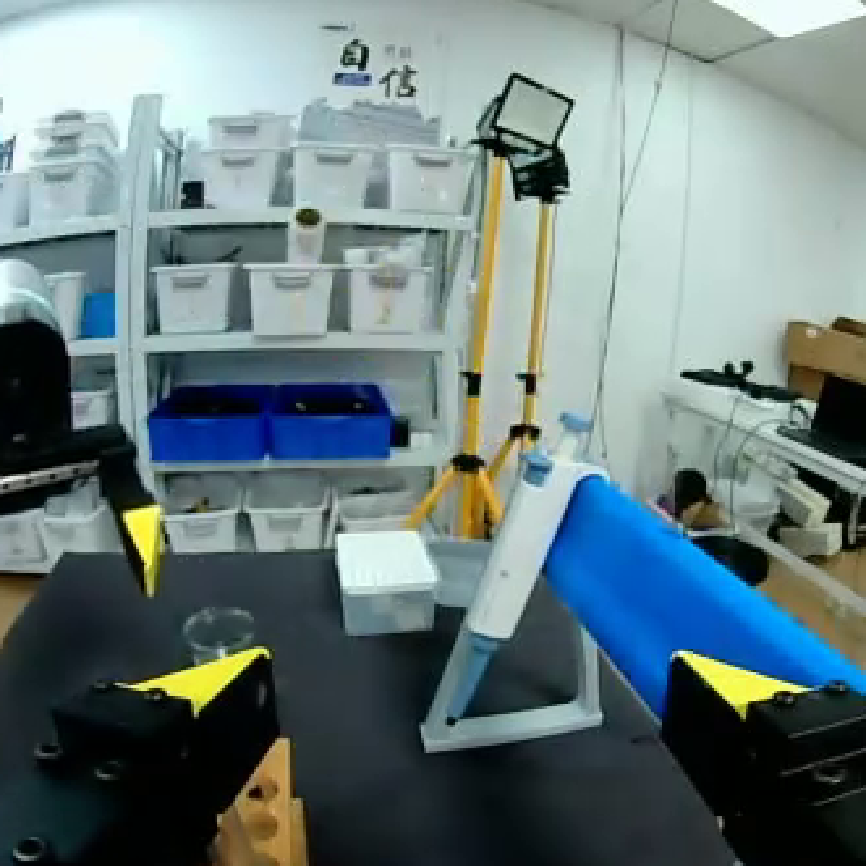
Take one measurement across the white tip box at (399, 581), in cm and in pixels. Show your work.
Real size ≈ 10.7 cm
Edges: (339, 585), (439, 579)
Size in the image = √((439 − 339)² + (585 − 579)²) = 100 px
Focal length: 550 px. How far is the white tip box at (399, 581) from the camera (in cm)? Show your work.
Distance = focal length × real size ÷ size in the image = 550 × 10.7 ÷ 100 = 58.9 cm
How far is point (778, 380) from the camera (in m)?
3.013
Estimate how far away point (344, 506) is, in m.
2.101
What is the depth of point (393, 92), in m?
1.969
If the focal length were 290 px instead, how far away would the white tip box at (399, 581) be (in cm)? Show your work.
Distance = focal length × real size ÷ size in the image = 290 × 10.7 ÷ 100 = 31.0 cm
